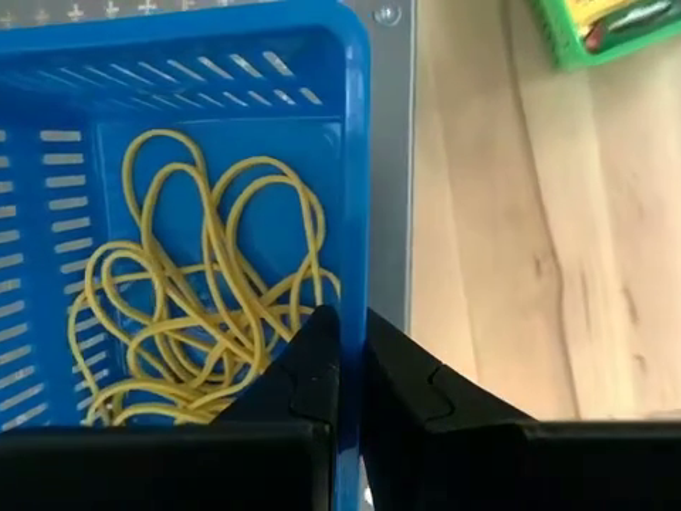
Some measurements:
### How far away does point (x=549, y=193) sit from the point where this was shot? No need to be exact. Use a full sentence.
The z-distance from the camera to point (x=549, y=193) is 292 millimetres.

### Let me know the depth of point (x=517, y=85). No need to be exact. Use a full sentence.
In this image, the depth of point (x=517, y=85) is roughly 294 millimetres.

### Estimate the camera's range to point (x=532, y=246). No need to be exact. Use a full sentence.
Relative to the camera, point (x=532, y=246) sits at a depth of 293 millimetres.

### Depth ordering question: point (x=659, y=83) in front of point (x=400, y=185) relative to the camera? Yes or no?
no

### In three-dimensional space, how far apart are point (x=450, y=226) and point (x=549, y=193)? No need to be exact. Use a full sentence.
The segment joining point (x=450, y=226) and point (x=549, y=193) has a length of 62 millimetres.

